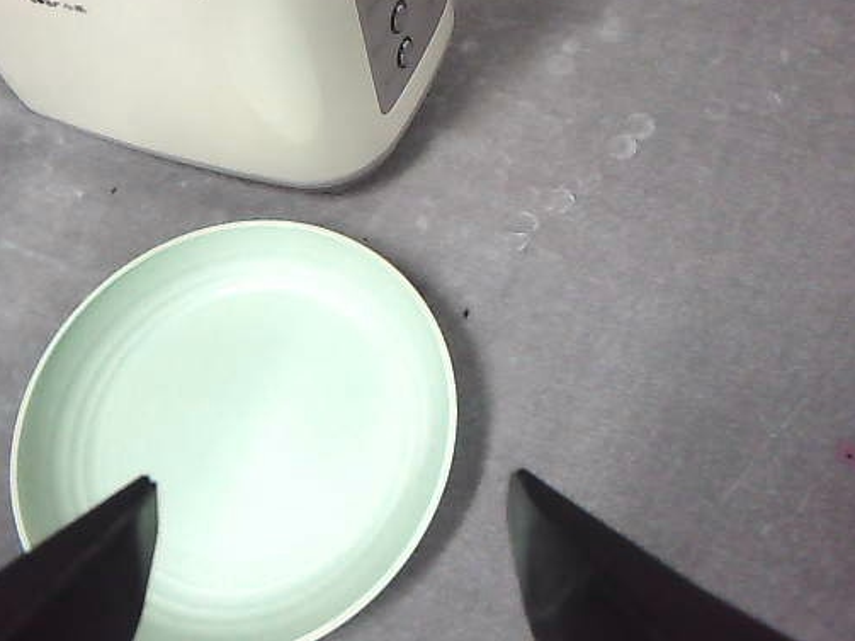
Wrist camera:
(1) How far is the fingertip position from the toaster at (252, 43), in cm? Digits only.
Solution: 22.8
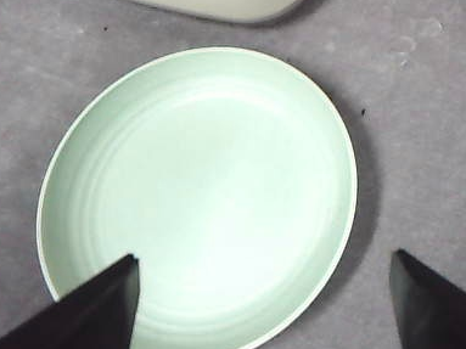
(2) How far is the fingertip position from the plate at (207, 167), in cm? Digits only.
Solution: 23.4
